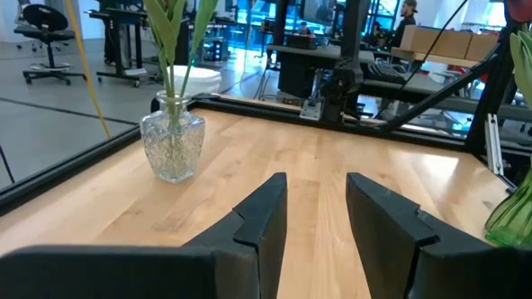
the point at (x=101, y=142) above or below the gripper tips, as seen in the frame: Above.
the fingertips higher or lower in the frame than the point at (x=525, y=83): Lower.
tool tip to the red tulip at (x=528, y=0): 332 mm.
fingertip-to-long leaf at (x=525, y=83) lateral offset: 268 mm right.
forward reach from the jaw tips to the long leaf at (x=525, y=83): 250 mm.
